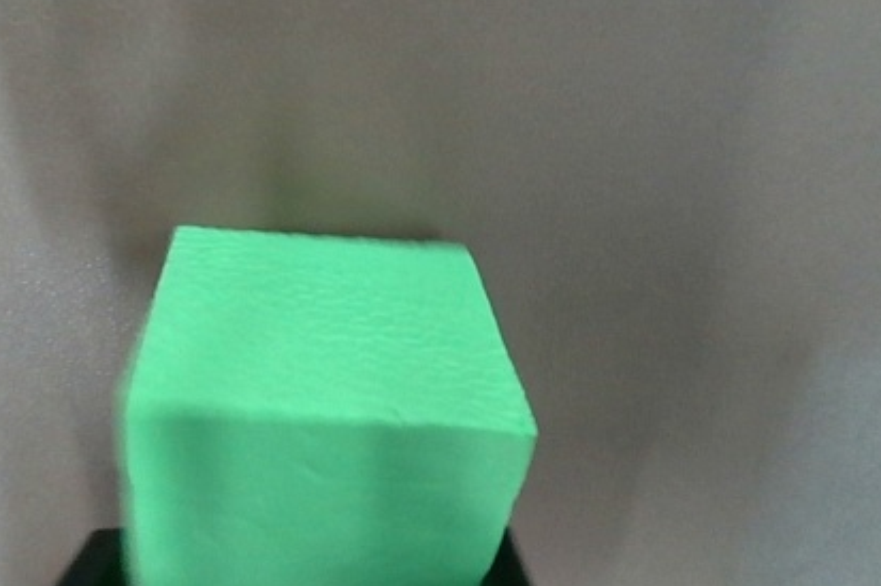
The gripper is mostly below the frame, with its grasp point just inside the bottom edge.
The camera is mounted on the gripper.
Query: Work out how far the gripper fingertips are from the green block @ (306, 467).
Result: 5.5 centimeters
